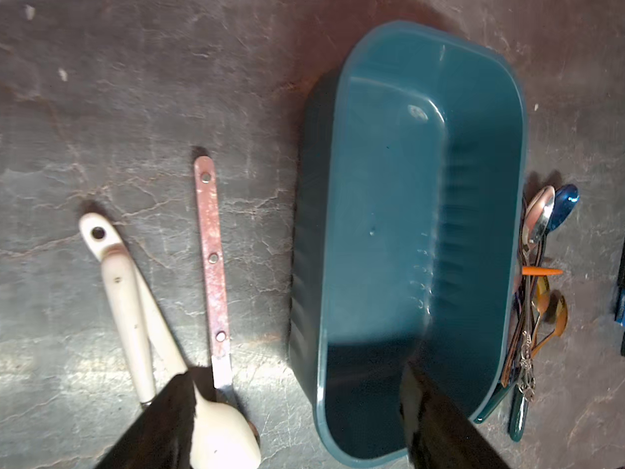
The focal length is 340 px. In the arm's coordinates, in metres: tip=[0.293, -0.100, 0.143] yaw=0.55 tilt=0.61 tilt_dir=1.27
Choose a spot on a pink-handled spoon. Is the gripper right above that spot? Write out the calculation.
Pink-handled spoon: pixel (210, 263)
Spot straight below the gripper: (208, 273)
Gap right in the picture: about 0.002 m
Gap up in the picture: about 0.005 m
Picture right, in the arm's axes = (cos(yaw), sin(yaw)) = (cos(0.55), sin(0.55)) = (0.853, 0.523)
Picture up, in the arm's axes = (-sin(yaw), cos(yaw)) = (-0.523, 0.853)
Move = gap right * picture right + gap up * picture up = 0.002 * (0.853, 0.523) + 0.005 * (-0.523, 0.853) = (-0.001, 0.005) m
Target = tip + move = (0.293, -0.100) + (-0.001, 0.005) = (0.292, -0.095) m
Distance to move = sqrt((-0.001)^2 + 0.005^2) = 0.005 m
Lined up (within 0.02 m)? 0.005 < 0.02, so yes
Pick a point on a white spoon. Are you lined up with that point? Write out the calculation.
White spoon: pixel (225, 440)
Spot straight below the gripper: (208, 273)
Gap right in the picture: about 0.005 m
Gap up in the picture: about -0.092 m
Picture right, in the arm's axes = (cos(yaw), sin(yaw)) = (cos(0.55), sin(0.55)) = (0.853, 0.523)
Picture up, in the arm's axes = (-sin(yaw), cos(yaw)) = (-0.523, 0.853)
Move = gap right * picture right + gap up * picture up = 0.005 * (0.853, 0.523) + (-0.092) * (-0.523, 0.853) = (0.052, -0.076) m
Target = tip + move = (0.293, -0.100) + (0.052, -0.076) = (0.345, -0.176) m
Distance to move = sqrt(0.052^2 + (-0.076)^2) = 0.092 m
Lined up (within 0.02 m)? 0.092 >= 0.02, so no
